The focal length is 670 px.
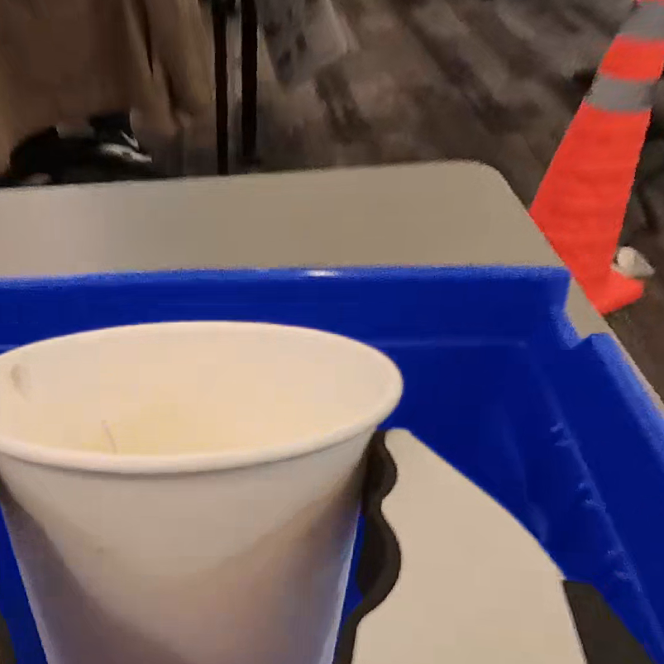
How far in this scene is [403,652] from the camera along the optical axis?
75mm

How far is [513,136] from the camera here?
8.500 ft

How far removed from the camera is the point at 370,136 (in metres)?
2.584

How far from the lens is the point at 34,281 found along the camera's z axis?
0.220m
